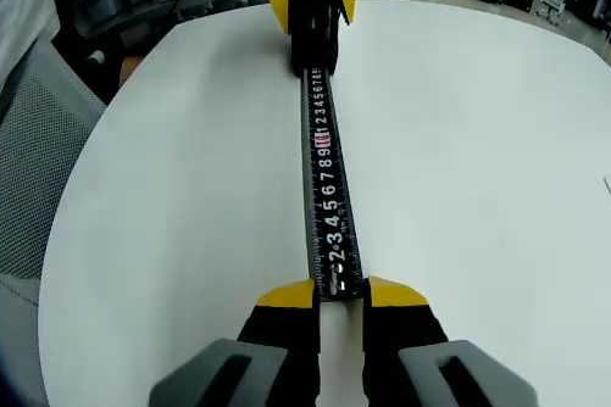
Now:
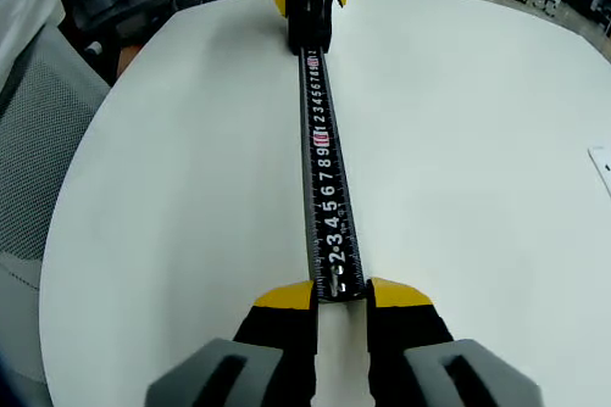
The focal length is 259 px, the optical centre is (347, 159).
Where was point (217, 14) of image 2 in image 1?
[219, 27]
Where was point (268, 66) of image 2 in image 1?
[271, 83]
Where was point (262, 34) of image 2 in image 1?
[264, 51]
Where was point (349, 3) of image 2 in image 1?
[355, 19]
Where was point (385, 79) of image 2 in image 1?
[392, 99]
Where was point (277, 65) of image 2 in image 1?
[279, 83]
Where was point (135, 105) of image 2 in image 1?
[135, 121]
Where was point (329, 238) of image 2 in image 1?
moved
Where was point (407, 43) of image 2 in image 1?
[414, 59]
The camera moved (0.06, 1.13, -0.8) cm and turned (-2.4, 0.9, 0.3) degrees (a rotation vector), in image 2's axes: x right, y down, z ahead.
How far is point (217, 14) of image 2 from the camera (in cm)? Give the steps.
Same point in image 1: (219, 27)
Lens distortion: too large to triangulate
Estimated depth ~ 35.1 cm
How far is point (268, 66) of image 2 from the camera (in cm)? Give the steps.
Same point in image 1: (271, 83)
Lens distortion: too large to triangulate
Estimated depth ~ 24.6 cm
